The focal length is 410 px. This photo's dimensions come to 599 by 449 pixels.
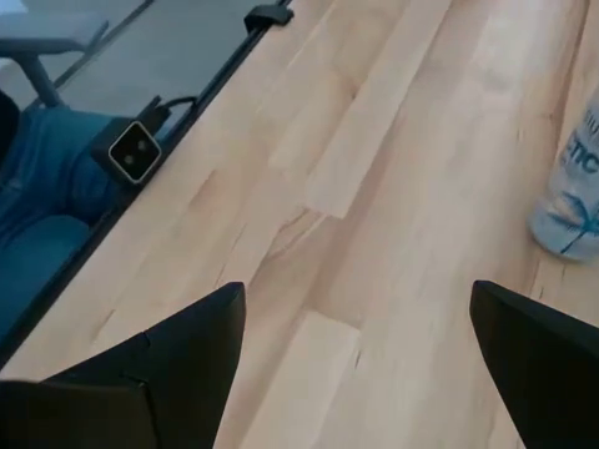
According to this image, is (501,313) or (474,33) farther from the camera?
(474,33)

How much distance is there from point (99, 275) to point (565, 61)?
1.501ft

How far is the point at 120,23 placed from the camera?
93.34 inches

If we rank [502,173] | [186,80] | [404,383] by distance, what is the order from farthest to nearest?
[186,80] → [502,173] → [404,383]

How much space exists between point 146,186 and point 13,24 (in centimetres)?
49.2

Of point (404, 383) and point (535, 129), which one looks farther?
point (535, 129)

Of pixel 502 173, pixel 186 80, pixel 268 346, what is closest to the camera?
pixel 268 346

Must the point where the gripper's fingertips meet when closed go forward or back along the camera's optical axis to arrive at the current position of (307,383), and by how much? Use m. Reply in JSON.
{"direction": "forward", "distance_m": 0.152}

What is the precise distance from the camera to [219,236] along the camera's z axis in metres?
0.339

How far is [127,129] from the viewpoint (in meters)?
0.359

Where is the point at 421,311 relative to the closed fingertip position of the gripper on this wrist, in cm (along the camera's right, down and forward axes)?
(6.5, 3.9, 16.0)

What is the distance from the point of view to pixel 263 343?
0.281m

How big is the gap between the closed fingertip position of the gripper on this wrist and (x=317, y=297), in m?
0.186

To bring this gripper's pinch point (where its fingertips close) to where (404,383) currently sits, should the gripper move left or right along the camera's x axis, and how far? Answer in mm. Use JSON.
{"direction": "right", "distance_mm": 48}

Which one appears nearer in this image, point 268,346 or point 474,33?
point 268,346

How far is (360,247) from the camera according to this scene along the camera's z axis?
30.5 cm

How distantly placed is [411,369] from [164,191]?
263mm

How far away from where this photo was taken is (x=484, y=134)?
33.8 centimetres

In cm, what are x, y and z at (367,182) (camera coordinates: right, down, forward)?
(5.7, -3.5, 33.6)

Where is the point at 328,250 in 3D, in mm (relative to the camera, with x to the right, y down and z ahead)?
(23, 20, 309)

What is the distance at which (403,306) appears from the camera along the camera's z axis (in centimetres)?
27.3

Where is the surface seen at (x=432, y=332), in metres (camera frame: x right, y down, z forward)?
(0.087, 0.070, 0.259)

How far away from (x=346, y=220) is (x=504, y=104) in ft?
0.598

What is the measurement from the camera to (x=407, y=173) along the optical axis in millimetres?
332

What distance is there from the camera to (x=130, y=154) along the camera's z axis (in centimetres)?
36.6

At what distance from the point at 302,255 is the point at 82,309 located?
0.587 ft

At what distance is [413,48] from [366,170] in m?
0.170
